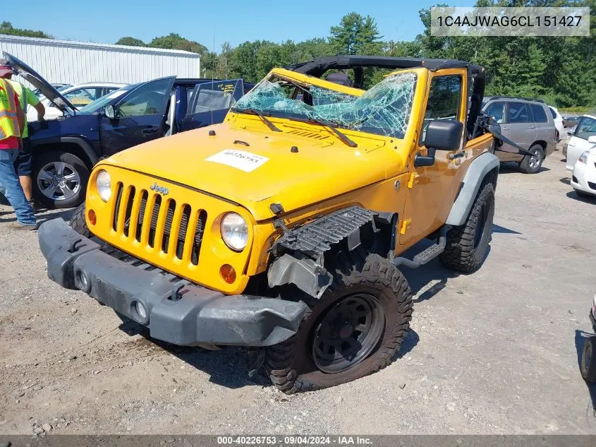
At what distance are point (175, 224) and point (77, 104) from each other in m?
9.49

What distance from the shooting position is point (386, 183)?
11.2ft

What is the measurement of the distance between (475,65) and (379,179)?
7.15ft

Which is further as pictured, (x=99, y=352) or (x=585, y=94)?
(x=585, y=94)

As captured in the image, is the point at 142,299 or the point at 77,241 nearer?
the point at 142,299

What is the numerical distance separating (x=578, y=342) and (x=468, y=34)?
35.3 m

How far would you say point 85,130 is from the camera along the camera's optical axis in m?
6.98

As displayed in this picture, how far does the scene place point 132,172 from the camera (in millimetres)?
3150

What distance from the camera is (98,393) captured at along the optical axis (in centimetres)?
310

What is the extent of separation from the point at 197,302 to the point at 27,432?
1.24 metres

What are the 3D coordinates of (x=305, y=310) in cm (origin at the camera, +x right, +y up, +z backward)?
(4, -47, -266)

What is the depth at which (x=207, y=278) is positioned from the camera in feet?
9.04

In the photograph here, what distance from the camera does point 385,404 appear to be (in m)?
3.18

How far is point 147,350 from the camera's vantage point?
3.61 metres

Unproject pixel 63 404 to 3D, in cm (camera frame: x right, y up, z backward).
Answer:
(-143, -111, -297)

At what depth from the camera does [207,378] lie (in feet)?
11.0

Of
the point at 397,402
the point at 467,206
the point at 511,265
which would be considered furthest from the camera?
the point at 511,265

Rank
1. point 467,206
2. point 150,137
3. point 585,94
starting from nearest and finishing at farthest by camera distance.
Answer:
point 467,206, point 150,137, point 585,94

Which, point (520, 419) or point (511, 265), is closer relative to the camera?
point (520, 419)

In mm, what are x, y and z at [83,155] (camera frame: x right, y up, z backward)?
(-3116, 984, -7070)

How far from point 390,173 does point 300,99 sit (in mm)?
1332

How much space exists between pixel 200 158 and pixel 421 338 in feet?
7.58

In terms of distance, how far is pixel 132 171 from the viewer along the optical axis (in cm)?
316
